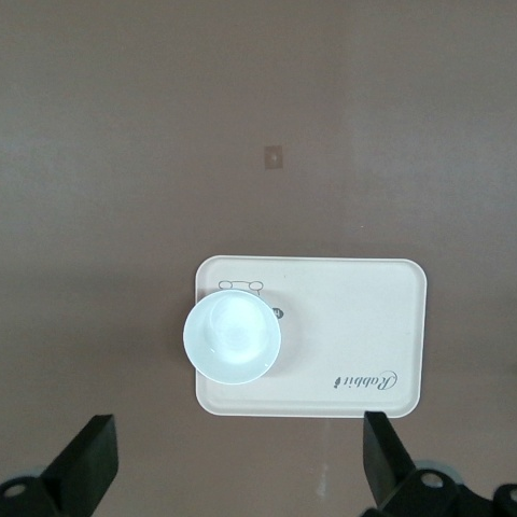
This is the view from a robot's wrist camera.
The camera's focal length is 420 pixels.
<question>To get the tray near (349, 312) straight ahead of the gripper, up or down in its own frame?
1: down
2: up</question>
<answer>1</answer>
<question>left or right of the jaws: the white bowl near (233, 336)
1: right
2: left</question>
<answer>2</answer>
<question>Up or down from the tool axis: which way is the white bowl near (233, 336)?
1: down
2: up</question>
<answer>1</answer>
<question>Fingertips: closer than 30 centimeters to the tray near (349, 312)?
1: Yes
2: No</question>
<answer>2</answer>
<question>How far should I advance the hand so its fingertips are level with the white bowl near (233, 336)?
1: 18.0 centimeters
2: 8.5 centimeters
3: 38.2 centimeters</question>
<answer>3</answer>
